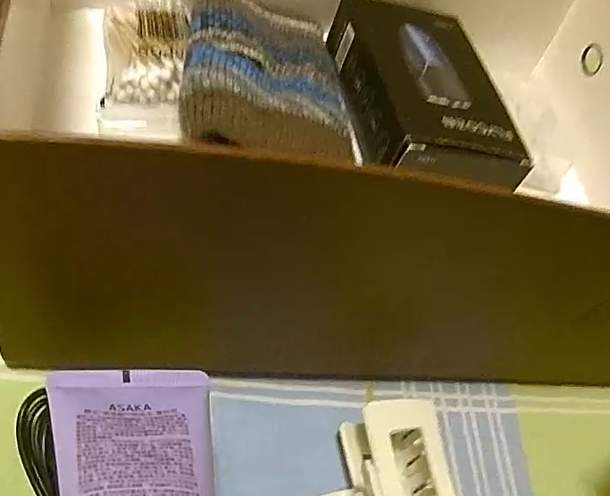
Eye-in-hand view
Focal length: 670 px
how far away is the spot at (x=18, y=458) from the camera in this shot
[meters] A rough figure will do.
0.21
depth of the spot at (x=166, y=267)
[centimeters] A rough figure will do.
19
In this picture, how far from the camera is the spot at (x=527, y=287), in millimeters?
228
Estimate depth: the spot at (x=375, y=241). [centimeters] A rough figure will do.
20
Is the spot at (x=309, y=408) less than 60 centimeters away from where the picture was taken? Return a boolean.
true
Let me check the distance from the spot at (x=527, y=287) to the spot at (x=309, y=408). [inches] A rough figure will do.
4
